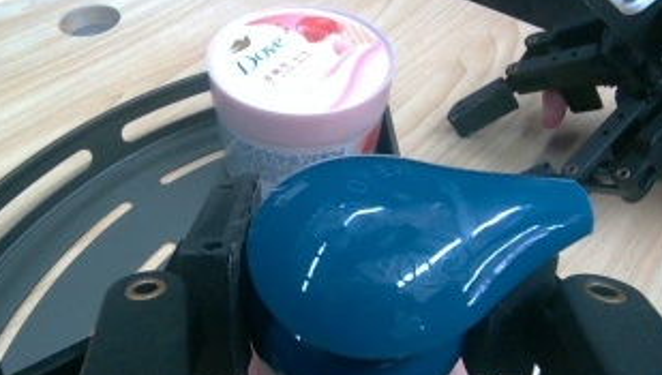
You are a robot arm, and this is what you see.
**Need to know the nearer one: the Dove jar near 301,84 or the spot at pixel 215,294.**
Closer: the spot at pixel 215,294

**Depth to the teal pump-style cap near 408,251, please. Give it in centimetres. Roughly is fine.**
Maybe 7 centimetres.

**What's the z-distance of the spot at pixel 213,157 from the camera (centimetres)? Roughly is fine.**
I'd estimate 29 centimetres.

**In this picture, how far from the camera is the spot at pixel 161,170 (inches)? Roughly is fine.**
Looks like 11 inches.

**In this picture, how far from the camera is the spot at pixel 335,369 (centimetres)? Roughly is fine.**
About 7 centimetres.

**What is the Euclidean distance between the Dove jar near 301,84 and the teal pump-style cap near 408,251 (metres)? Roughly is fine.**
approx 0.17 metres

